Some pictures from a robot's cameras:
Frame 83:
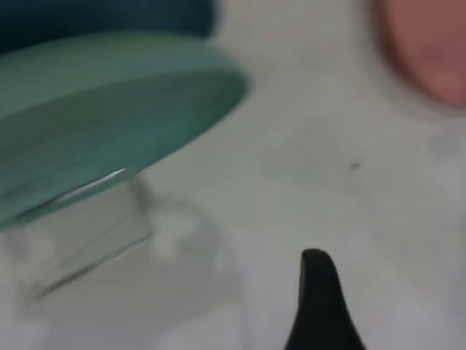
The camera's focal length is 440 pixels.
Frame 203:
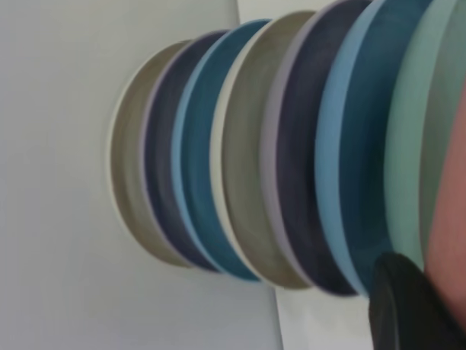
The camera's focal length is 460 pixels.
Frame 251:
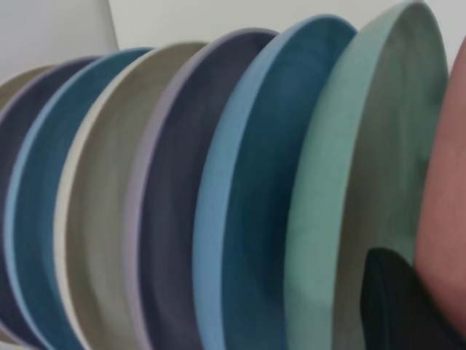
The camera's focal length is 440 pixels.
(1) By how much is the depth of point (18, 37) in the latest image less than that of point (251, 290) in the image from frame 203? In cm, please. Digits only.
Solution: 8.8
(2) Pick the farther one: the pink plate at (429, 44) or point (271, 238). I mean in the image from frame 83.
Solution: pink plate at (429, 44)
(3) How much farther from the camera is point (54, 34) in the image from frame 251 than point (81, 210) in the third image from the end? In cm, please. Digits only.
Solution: 10.1
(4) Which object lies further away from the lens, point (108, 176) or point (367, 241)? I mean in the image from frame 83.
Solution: point (367, 241)
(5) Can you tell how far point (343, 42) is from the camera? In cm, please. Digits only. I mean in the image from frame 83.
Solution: 39.6
